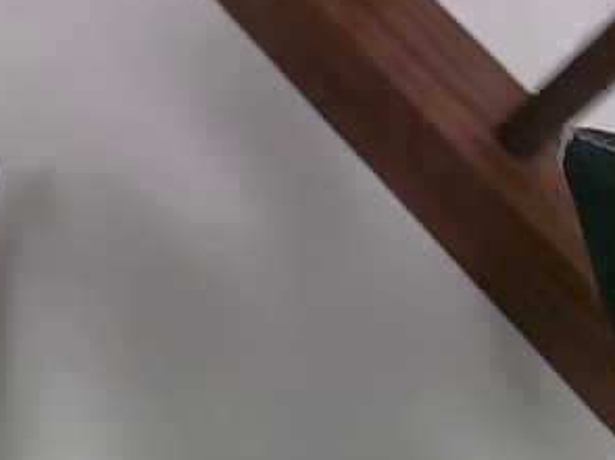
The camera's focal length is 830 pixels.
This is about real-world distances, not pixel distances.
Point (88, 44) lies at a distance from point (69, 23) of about 0.6 cm.
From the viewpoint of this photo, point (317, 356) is 12.8 cm away.
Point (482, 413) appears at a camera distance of 13.5 cm.
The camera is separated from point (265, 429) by 11.9 cm.
